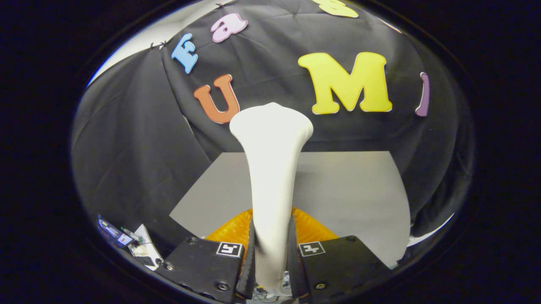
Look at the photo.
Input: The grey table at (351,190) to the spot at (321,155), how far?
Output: 0.143 m
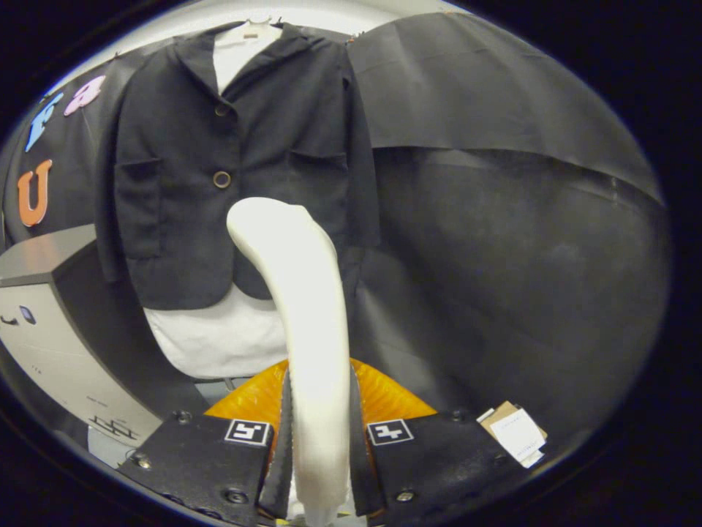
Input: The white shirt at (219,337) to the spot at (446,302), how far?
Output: 0.526 m
